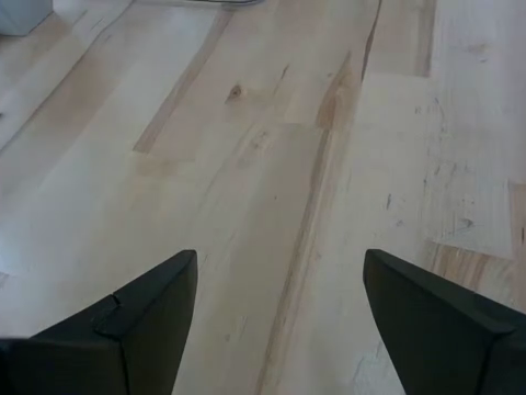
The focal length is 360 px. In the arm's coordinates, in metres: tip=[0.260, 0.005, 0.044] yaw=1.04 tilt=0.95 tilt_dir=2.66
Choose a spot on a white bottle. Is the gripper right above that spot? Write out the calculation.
White bottle: at (4, 17)
Where the gripper would land: (284, 319)
Error right in the picture: about -0.225 m
Error up in the picture: about 0.255 m
Picture right, in the arm's axes = (cos(yaw), sin(yaw)) = (cos(1.04), sin(1.04)) = (0.506, 0.862)
Picture up, in the arm's axes = (-sin(yaw), cos(yaw)) = (-0.862, 0.506)
Move = error right * picture right + error up * picture up = -0.225 * (0.506, 0.862) + 0.255 * (-0.862, 0.506) = (-0.334, -0.065) m
Goal = tip + move = (0.260, 0.005) + (-0.334, -0.065) = (-0.074, -0.060) m
Distance to move = sqrt((-0.334)^2 + (-0.065)^2) = 0.340 m
Lined up (within 0.02 m)? 0.340 >= 0.02, so no
